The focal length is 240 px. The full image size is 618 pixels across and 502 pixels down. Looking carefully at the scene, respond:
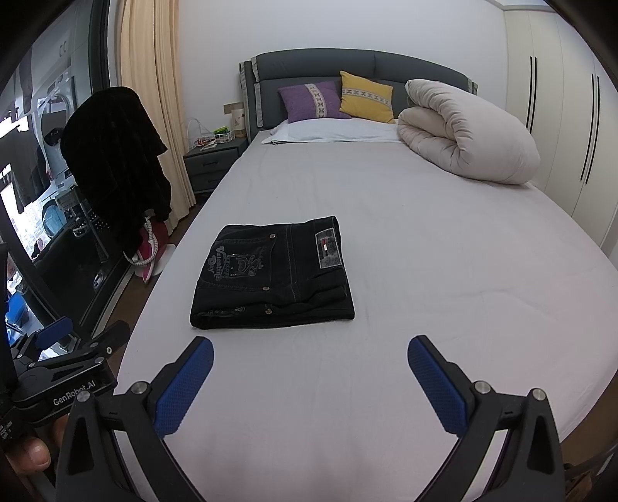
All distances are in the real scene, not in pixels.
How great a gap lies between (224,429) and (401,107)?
2.007 meters

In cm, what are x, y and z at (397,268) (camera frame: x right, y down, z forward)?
(16.2, -0.2, 41.3)

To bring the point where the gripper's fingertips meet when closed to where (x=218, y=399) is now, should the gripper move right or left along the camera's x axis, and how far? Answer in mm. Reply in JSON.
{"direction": "left", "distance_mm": 112}

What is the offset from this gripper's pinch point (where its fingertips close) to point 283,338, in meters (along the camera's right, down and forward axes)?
(-0.035, 0.057, 0.187)

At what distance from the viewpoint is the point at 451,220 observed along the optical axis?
1.781ft

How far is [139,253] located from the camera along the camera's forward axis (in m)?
1.063

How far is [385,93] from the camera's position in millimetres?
1291

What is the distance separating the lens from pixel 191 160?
1.463 metres

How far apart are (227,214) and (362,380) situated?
1.724 ft

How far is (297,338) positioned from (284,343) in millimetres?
19

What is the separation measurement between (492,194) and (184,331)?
3.518 feet

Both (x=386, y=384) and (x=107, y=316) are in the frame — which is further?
(x=107, y=316)

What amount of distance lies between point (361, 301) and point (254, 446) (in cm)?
25.5

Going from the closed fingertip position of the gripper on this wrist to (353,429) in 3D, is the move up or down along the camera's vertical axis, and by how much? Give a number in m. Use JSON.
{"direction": "down", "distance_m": 0.142}

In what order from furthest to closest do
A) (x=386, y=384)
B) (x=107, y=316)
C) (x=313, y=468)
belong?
1. (x=107, y=316)
2. (x=386, y=384)
3. (x=313, y=468)

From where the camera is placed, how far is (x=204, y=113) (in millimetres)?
1530

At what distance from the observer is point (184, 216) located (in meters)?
1.574

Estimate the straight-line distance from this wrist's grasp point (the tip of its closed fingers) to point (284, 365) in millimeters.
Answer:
180

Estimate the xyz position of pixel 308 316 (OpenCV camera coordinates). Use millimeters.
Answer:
(0, 65, 327)

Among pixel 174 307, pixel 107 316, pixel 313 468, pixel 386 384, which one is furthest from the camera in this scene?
pixel 107 316

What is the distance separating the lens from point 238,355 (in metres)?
0.296

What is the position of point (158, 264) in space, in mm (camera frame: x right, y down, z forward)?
(-895, -33, 1223)

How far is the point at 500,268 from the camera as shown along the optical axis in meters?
0.401

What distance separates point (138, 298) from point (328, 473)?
1311mm

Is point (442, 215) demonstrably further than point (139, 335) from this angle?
Yes

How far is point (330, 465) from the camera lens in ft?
0.619

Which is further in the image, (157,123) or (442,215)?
(157,123)
